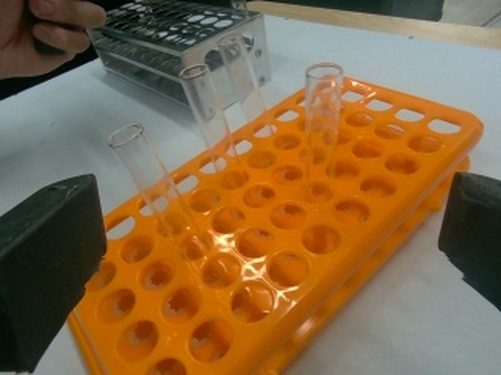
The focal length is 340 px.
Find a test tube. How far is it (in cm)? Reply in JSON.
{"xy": [194, 74], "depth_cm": 15.9}
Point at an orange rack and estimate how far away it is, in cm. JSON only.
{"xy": [218, 313], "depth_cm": 14.5}
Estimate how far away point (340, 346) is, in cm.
17.2
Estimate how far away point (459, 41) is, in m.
0.414
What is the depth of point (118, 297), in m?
0.163
